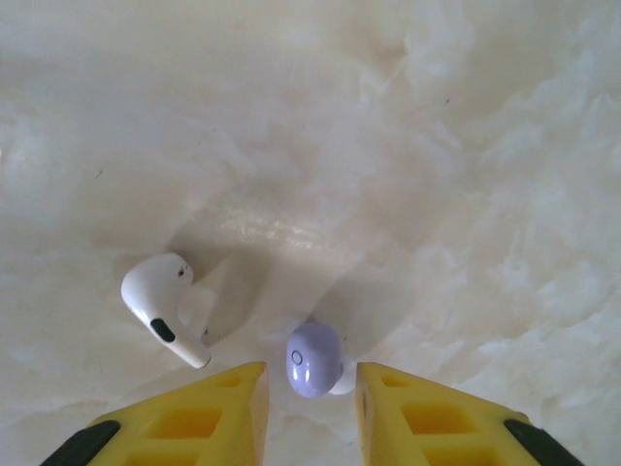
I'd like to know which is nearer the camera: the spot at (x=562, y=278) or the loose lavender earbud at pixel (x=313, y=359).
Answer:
The loose lavender earbud at pixel (x=313, y=359) is nearer.
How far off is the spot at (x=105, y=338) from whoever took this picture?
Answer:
9.6 centimeters.
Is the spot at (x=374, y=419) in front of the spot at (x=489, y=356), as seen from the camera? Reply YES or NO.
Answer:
YES
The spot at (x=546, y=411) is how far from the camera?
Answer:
Close to 17.3 centimeters.
